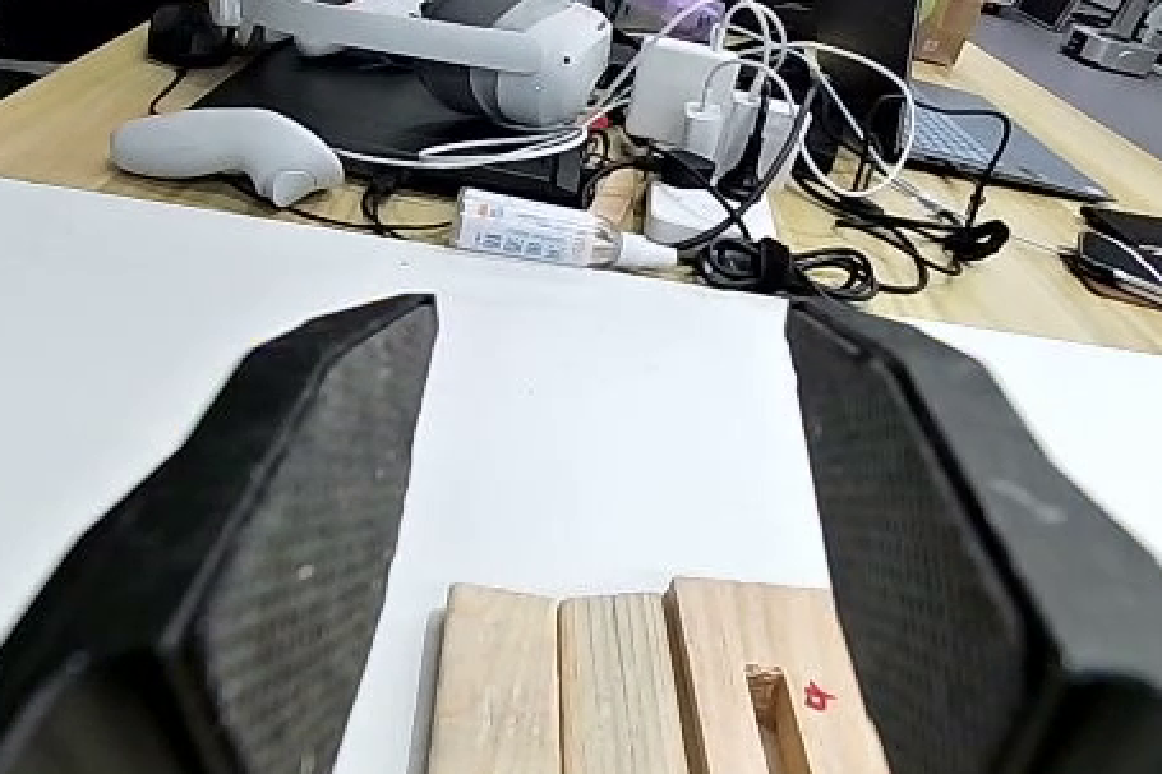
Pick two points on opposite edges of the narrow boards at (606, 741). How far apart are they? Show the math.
Actual size ≈ 3.4 cm
Endpoints: (562, 743), (682, 740)
Apparent size = √((682 − 562)² + (743 − 740)²) = 120 px
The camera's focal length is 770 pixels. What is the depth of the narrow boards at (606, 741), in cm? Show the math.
Distance = focal length × actual size / apparent size = 770 × 3.4 / 120 = 21.8 cm
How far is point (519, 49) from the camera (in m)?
0.513
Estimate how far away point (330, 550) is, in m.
0.069
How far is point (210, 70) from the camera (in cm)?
60.9
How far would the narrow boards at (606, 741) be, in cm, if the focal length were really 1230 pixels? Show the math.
Distance = focal length × actual size / apparent size = 1230 × 3.4 / 120 = 34.9 cm
